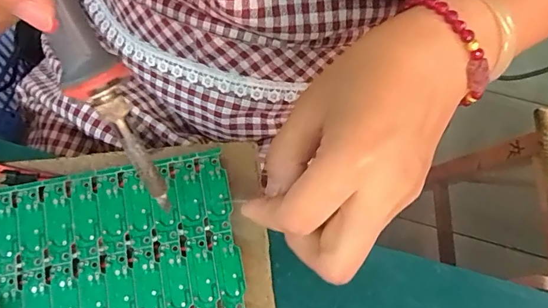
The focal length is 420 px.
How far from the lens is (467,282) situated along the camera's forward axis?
0.231 metres

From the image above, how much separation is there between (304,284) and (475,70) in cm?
14.2

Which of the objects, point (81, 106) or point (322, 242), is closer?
point (322, 242)

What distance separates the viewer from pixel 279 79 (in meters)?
0.314

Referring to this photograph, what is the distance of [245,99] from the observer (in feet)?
1.052

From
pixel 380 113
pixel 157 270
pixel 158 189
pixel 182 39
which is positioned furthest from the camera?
pixel 182 39

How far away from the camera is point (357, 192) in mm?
179

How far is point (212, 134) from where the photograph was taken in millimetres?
355

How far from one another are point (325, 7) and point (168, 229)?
0.563 ft

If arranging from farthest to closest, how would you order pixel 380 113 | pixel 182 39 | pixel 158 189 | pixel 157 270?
pixel 182 39
pixel 157 270
pixel 158 189
pixel 380 113

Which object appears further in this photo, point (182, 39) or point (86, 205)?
point (182, 39)

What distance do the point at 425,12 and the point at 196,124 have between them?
0.667ft

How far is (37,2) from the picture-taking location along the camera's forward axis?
0.491ft

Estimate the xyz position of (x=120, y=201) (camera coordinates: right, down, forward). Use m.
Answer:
(-0.083, 0.026, 0.229)

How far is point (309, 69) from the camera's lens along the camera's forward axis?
0.317m

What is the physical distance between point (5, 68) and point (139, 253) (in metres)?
0.884

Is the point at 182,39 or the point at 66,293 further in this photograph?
the point at 182,39

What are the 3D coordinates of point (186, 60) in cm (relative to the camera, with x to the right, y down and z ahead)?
(-6.5, -6.9, 31.4)

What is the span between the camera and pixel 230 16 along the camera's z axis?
0.883 feet

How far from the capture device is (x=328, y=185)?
0.174 metres

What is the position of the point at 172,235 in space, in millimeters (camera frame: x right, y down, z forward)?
(-54, 44, 227)

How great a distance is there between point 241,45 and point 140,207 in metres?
0.135

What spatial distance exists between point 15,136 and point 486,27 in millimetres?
1106
